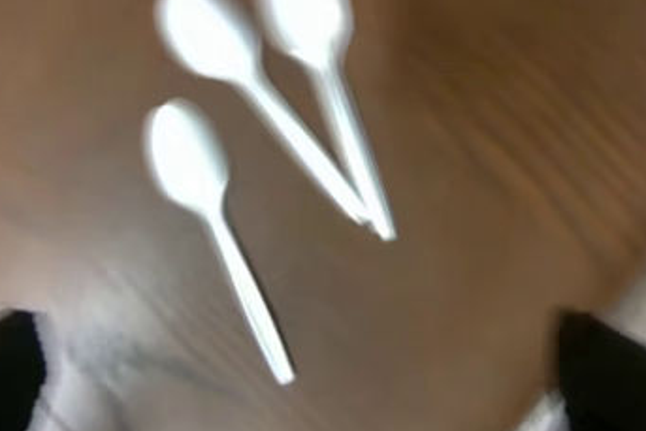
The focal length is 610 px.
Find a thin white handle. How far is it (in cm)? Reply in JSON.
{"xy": [260, 322], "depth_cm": 34.2}
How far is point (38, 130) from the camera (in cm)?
34.7
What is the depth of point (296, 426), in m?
0.340
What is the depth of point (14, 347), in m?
0.087
